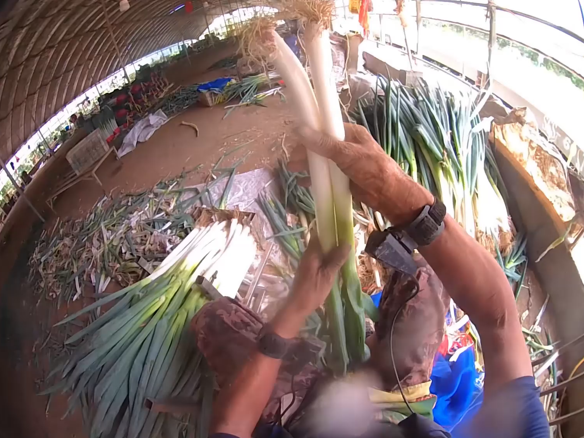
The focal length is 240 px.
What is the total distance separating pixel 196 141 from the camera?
228.4 centimetres

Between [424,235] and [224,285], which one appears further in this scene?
[224,285]

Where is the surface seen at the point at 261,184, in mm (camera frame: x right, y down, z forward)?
(-209, -234, 1597)

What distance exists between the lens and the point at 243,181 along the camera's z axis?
1647 millimetres

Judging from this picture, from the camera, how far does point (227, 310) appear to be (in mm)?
458

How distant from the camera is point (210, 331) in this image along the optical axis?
16.90 inches

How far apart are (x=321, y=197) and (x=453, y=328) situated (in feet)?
2.636

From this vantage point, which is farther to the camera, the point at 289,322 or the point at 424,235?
the point at 289,322

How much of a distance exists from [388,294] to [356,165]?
0.365 metres

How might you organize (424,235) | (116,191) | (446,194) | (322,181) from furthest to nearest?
1. (116,191)
2. (446,194)
3. (322,181)
4. (424,235)

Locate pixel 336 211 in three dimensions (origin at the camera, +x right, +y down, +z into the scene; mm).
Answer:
(59, -10, 311)

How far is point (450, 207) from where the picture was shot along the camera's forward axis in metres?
0.818

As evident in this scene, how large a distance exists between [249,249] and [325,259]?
1.878ft

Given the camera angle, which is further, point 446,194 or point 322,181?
point 446,194

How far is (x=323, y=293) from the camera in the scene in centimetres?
32.3

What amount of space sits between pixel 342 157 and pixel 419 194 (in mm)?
91

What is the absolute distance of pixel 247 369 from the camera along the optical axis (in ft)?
0.983

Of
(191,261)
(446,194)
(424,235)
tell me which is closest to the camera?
(424,235)

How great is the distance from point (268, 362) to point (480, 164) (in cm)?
115.0

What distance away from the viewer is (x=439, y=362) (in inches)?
22.40

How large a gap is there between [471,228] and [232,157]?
1.723m

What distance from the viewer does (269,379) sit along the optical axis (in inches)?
12.10

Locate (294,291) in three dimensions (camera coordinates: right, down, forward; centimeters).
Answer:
(0.3, 10.4, 33.1)
